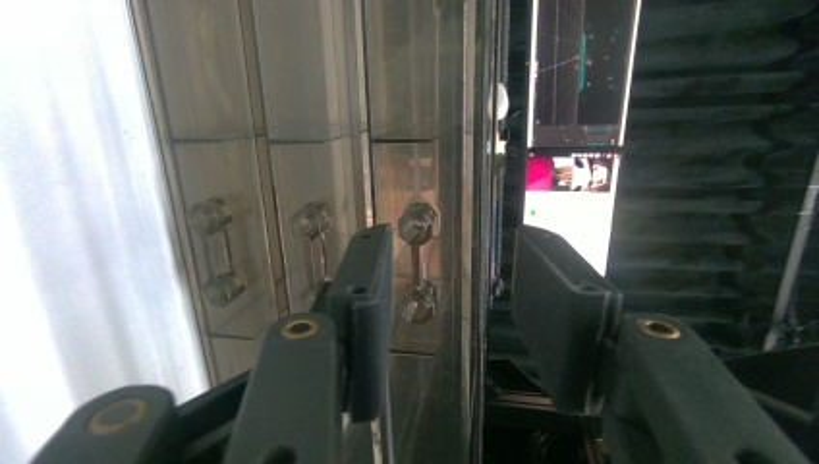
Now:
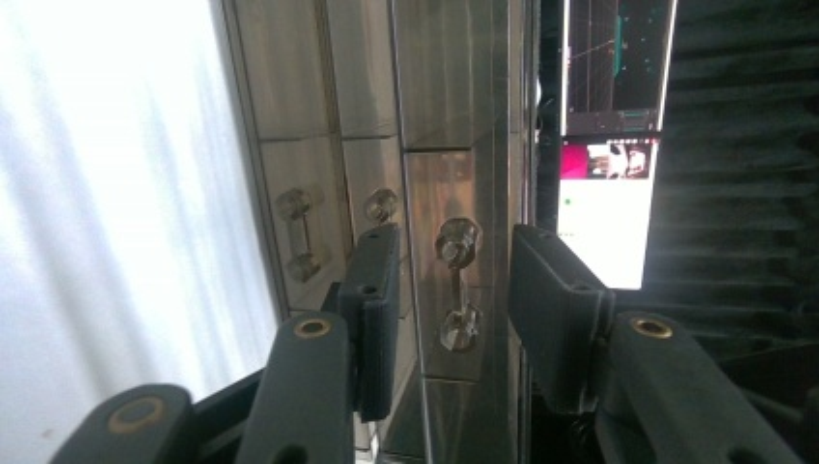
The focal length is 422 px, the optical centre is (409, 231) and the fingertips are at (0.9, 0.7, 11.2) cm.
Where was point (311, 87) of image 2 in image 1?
[232, 81]
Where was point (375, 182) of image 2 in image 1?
[309, 192]
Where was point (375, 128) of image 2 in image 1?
[314, 130]
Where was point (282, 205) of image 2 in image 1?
[196, 217]
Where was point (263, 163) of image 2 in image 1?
[177, 167]
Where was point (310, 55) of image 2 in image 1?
[229, 42]
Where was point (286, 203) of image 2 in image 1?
[201, 215]
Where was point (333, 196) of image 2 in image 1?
[258, 207]
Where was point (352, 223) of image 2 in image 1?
[281, 238]
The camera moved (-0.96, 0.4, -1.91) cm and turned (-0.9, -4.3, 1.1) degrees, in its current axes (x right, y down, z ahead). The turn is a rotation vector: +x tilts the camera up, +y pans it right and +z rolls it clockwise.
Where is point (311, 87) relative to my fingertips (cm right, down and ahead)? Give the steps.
Same point in image 1: (232, 81)
Lens distortion: small
Corrected for the turn = (232, 81) rotated by (0.9, 4.3, -1.1) degrees = (264, 81)
Disparity in x = 264 − 311 = -47 px
Pixels from centre = 264 − 409 = -145 px
Depth = (focal length × move right − pixels from centre × move ahead) / disparity = (422 × (-0.96) − (-145) × (-1.91)) / (-47) = (-405.12 − 276.95) / (-47) = -682.07 / (-47) = 14.5 cm
Right of the camera = (x − centre x) × depth / focal length = (311 − 409) × 14.5 / 422 = -3.4 cm
Down from the camera = (y − centre y) × depth / focal length = (87 − 231) × 14.5 / 422 = -4.9 cm
From the fingertips = (right, down, depth) − fingertips = (-3.4, -4.9, 14.5) − (0.9, 0.7, 11.2) = (-4.3, -5.6, 3.3) cm
Between the fingers? no
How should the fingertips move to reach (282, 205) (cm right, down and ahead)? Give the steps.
Same point in image 1: (196, 217)
Lens distortion: small
Corrected for the turn = (196, 217) rotated by (0.9, 4.3, -1.1) degrees = (234, 215)
Disparity in x = 234 − 282 = -48 px
Pixels from centre = 234 − 409 = -175 px
Depth = (focal length × move right − pixels from centre × move ahead) / disparity = (422 × (-0.96) − (-175) × (-1.91)) / (-48) = (-405.12 − 334.25) / (-48) = -739.37 / (-48) = 15.4 cm
Right of the camera = (x − centre x) × depth / focal length = (282 − 409) × 15.4 / 422 = -4.6 cm
Down from the camera = (y − centre y) × depth / focal length = (205 − 231) × 15.4 / 422 = -0.9 cm
From the fingertips = (right, down, depth) − fingertips = (-4.6, -0.9, 15.4) − (0.9, 0.7, 11.2) = (-5.5, -1.6, 4.2) cm
Between the fingers? no
